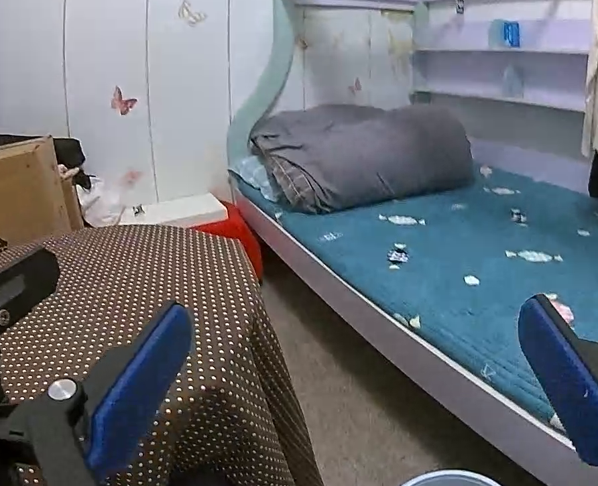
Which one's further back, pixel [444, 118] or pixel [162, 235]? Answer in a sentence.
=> Depth comparison of pixel [444, 118] and pixel [162, 235]: the farther is pixel [444, 118].
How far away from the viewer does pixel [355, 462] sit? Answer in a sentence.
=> From where the picture was taken, pixel [355, 462] is about 3.3 ft away.
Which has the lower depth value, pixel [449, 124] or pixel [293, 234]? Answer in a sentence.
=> Of pixel [449, 124] and pixel [293, 234], the one in front from the camera's view is pixel [293, 234].
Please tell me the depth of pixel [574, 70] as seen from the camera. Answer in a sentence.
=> Pixel [574, 70] sits 4.4 ft from the camera.
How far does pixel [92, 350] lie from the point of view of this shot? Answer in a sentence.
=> Pixel [92, 350] is at a depth of 1.4 ft.
